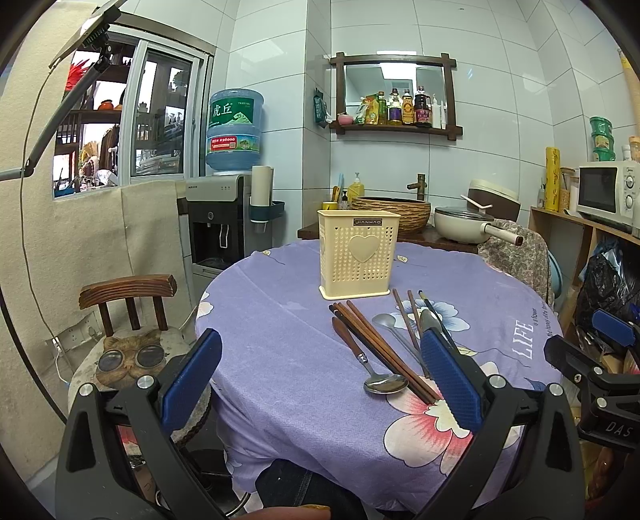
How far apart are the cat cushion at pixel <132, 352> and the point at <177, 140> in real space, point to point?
105.7 cm

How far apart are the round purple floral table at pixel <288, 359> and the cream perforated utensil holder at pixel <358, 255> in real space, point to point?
22.1 cm

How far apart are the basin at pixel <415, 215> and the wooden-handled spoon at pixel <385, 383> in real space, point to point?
88.6 cm

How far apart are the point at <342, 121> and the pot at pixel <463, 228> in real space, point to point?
88.4 cm

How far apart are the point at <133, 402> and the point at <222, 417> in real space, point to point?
26.1 cm

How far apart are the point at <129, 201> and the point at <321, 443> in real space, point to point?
101.6 cm

